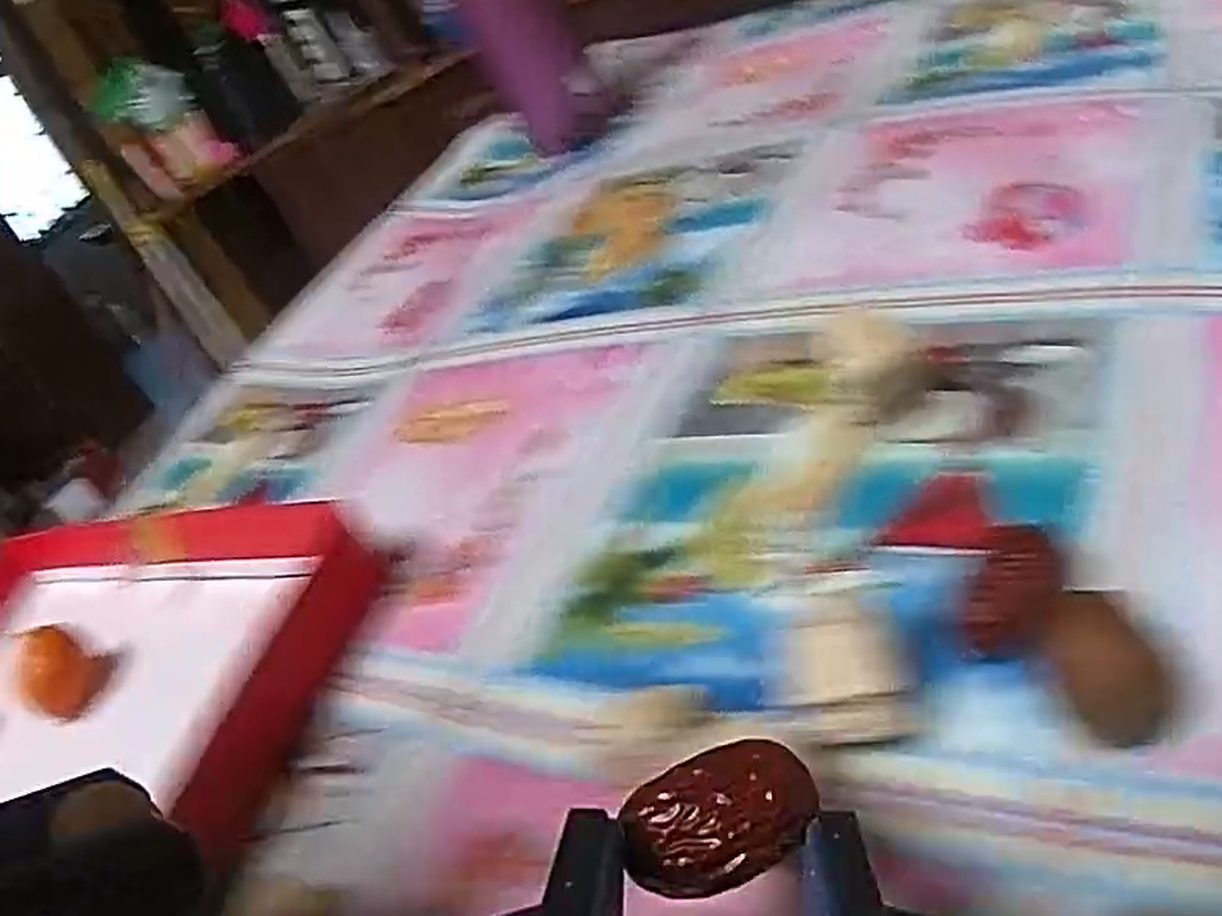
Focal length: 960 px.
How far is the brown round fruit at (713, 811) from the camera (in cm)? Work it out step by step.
Real size ≈ 1.8 cm
Edges: (686, 759), (749, 879)
Size in the image = √((749 - 686)² + (879 - 759)²) = 136 px
Depth = focal length × real size / size in the image = 960 × 1.8 / 136 = 12.7 cm
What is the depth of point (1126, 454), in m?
0.191
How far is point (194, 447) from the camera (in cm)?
41.3
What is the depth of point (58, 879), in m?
0.100
